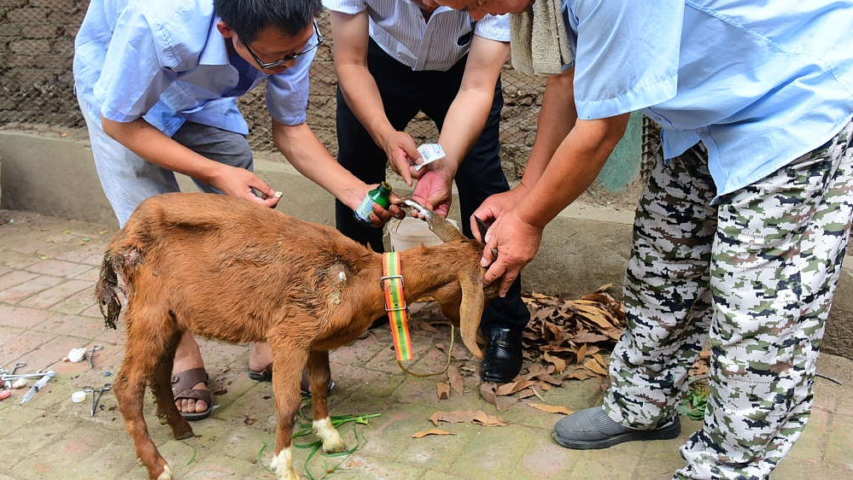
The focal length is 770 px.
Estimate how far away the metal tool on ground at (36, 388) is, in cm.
420.9
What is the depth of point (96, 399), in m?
4.125
